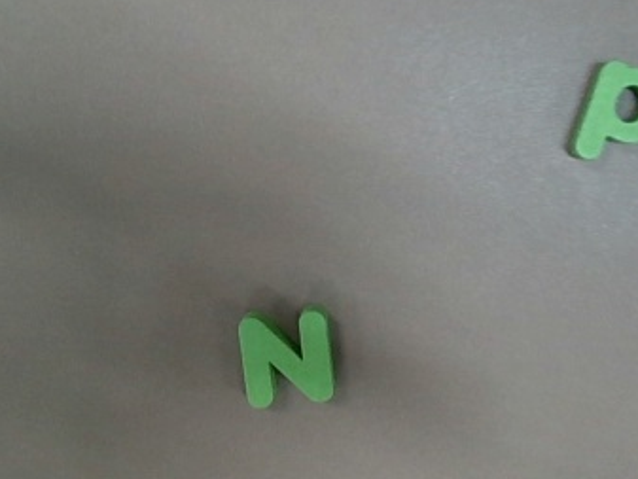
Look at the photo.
In this image, the depth of the point at (17, 237) is roughly 10 inches.
From where the picture was taken, the point at (481, 445) is about 10 inches away.
The photo places the point at (379, 48) at a depth of 9 inches.
The scene depth at the point at (209, 63) is 9 inches.
The scene depth at the point at (602, 150) is 9 inches.
